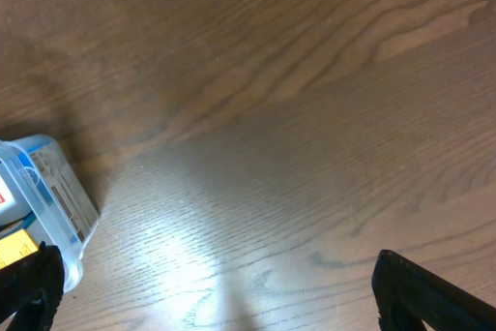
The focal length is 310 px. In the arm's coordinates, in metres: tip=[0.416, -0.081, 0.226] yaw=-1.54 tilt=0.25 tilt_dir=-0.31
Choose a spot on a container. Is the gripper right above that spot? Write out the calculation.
Container: at (37, 169)
Going straight down, the gripper lands at: (200, 147)
Gap right in the image ≈ -0.134 m
Gap up in the image ≈ -0.006 m
Image right, in the arm's axes = (cos(yaw), sin(yaw)) = (cos(-1.54), sin(-1.54)) = (0.031, -1.000)
Image up, in the arm's axes = (-sin(yaw), cos(yaw)) = (1.000, 0.031)
Move = gap right × image right + gap up × image up = -0.134 × (0.031, -1.000) + (-0.006) × (1.000, 0.031) = (-0.010, 0.134) m
New position = tip + move = (0.416, -0.081) + (-0.010, 0.134) = (0.406, 0.053) m
Length of the move = √((-0.010)² + 0.134²) = 0.134 m
Lined up (within 0.02 m)? 0.134 ≥ 0.02, so no
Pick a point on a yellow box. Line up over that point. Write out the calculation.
Yellow box: at (14, 246)
Going straight down, the gripper lands at: (200, 147)
Gap right in the image ≈ -0.150 m
Gap up in the image ≈ -0.064 m
Image right, in the arm's axes = (cos(yaw), sin(yaw)) = (cos(-1.54), sin(-1.54)) = (0.031, -1.000)
Image up, in the arm's axes = (-sin(yaw), cos(yaw)) = (1.000, 0.031)
Move = gap right × image right + gap up × image up = -0.150 × (0.031, -1.000) + (-0.064) × (1.000, 0.031) = (-0.069, 0.148) m
New position = tip + move = (0.416, -0.081) + (-0.069, 0.148) = (0.347, 0.067) m
Length of the move = √((-0.069)² + 0.148²) = 0.163 m
Already lined up (within 0.02 m)? 0.163 ≥ 0.02, so no
